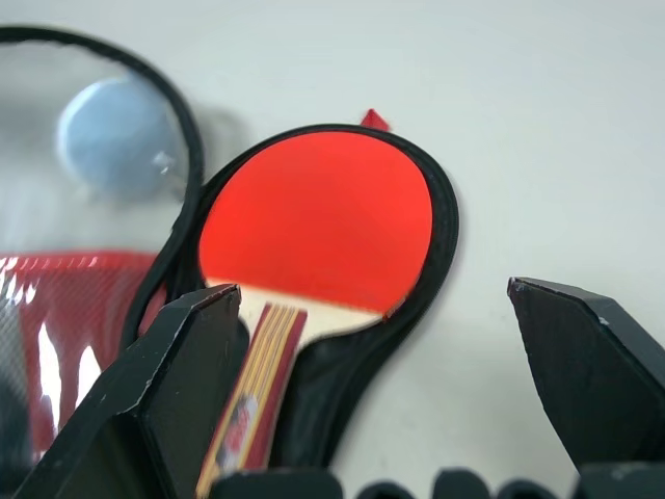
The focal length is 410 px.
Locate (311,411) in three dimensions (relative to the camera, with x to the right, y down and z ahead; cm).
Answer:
(-0.8, 8.1, 20.3)

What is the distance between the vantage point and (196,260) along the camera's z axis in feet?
0.839

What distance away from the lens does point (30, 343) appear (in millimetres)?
242

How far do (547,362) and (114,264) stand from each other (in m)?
0.250

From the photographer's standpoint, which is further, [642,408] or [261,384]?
[261,384]

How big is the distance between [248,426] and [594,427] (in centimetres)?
16.0

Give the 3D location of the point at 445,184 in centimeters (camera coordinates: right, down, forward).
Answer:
(7.7, -4.2, 26.7)

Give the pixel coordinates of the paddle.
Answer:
(317, 217)

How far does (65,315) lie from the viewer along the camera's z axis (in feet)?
0.809

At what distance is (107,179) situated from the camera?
10.83 inches

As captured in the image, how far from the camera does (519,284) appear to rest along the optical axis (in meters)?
0.099

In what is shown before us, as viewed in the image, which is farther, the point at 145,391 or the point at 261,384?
the point at 261,384

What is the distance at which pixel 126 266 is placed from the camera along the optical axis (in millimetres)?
258

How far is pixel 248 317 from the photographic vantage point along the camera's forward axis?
0.230m

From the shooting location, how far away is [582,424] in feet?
0.244

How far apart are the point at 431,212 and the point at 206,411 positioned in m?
0.202

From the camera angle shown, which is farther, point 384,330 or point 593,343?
point 384,330

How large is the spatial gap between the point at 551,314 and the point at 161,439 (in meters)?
0.077
